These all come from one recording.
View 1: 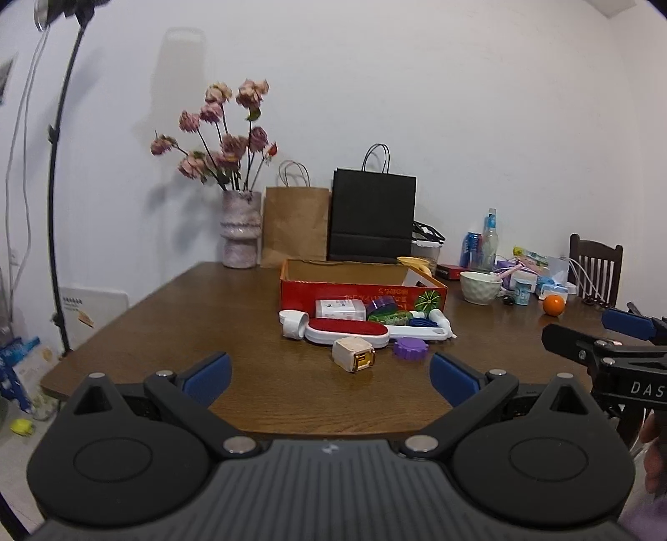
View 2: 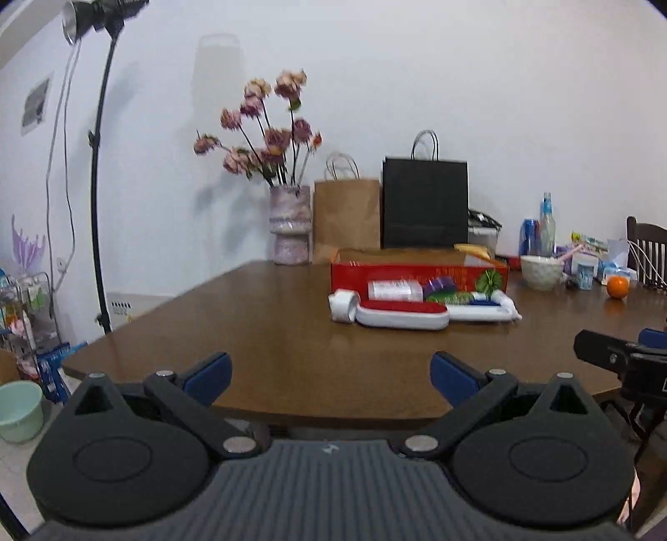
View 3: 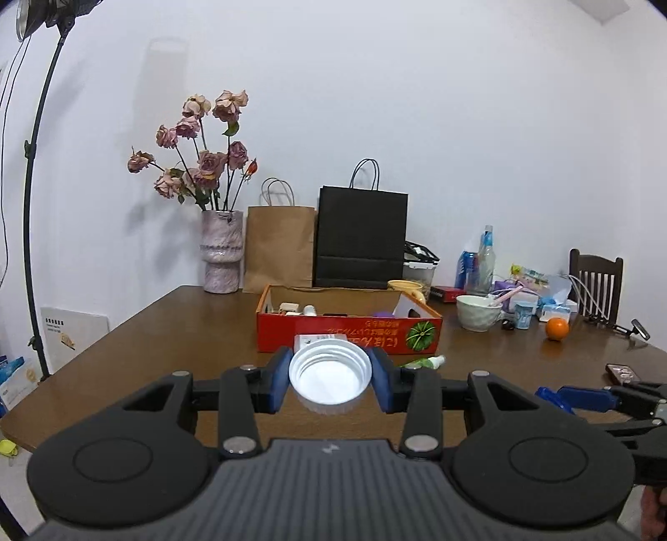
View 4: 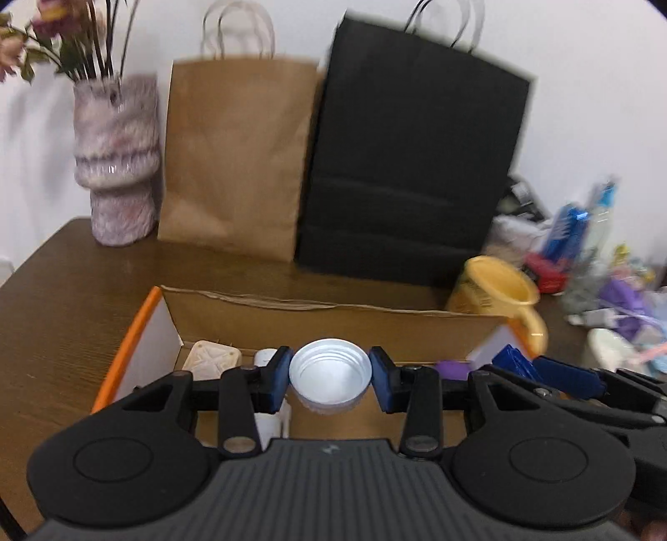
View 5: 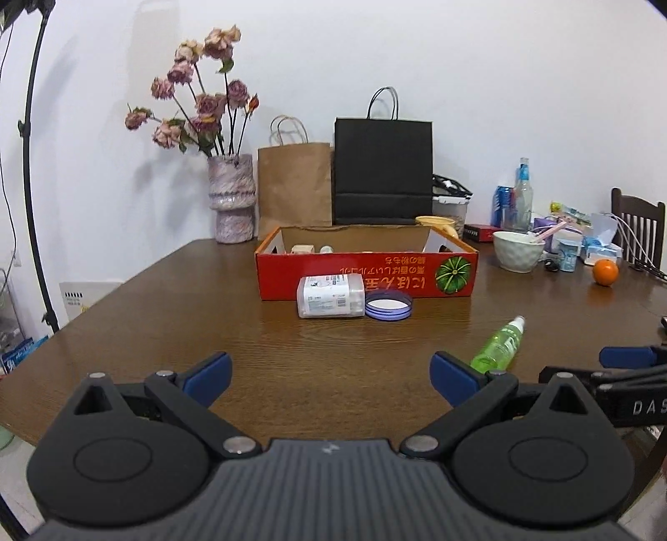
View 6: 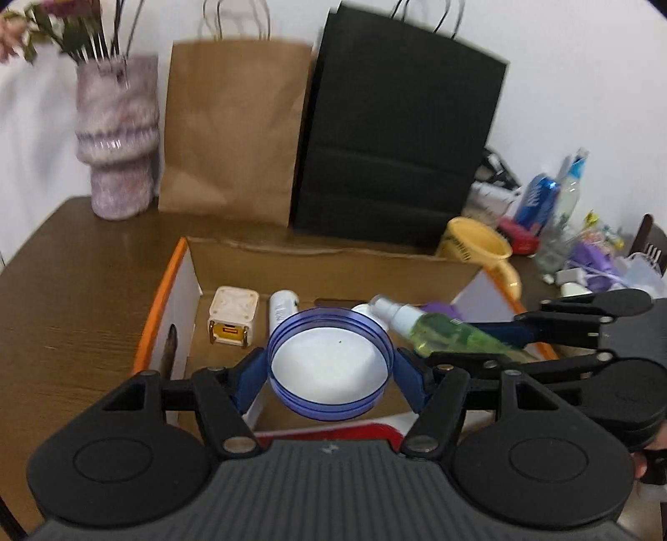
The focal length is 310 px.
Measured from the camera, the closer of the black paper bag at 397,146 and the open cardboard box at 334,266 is the open cardboard box.
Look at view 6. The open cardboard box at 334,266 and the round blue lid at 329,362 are 16 cm apart.
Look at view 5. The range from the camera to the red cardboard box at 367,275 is 44 cm.
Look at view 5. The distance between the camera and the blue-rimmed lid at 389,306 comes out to 39 cm.
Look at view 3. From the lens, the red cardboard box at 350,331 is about 52 cm away.
